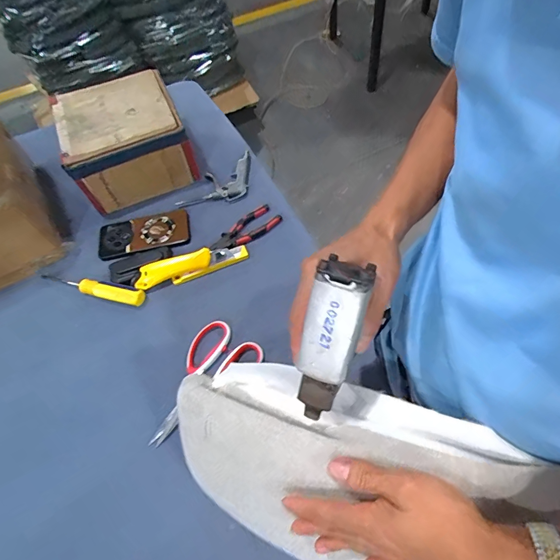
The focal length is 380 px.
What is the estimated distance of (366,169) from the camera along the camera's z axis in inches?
70.67

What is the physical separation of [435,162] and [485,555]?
307 millimetres

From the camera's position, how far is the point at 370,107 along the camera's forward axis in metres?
1.948

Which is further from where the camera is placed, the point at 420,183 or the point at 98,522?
the point at 98,522

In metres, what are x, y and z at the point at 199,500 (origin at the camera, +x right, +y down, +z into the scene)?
(-0.098, 0.272, 0.471)

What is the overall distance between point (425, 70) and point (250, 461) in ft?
6.933

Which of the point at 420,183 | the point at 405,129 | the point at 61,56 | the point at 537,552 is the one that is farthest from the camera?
the point at 405,129

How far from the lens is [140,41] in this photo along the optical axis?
1596 millimetres

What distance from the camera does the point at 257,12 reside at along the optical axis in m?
2.174

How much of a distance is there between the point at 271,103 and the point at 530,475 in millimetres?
2081

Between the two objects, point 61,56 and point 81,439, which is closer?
point 81,439

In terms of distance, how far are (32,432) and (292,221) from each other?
51.2 centimetres

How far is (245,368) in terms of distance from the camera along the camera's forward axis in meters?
0.399

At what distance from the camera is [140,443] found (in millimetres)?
513

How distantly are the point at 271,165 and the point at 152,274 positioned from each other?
1281 millimetres

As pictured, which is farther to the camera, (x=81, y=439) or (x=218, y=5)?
(x=218, y=5)

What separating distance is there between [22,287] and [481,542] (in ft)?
2.407

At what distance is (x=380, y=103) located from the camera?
6.380 feet

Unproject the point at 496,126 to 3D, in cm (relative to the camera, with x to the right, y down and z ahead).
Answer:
(12.3, -8.7, 21.8)

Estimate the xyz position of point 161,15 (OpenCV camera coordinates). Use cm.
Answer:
(-48.9, -109.2, 158.0)

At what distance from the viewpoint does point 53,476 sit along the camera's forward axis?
19.16 inches

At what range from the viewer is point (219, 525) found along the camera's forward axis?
0.459 meters

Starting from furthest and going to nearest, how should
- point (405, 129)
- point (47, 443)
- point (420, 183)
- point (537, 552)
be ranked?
point (405, 129)
point (47, 443)
point (420, 183)
point (537, 552)
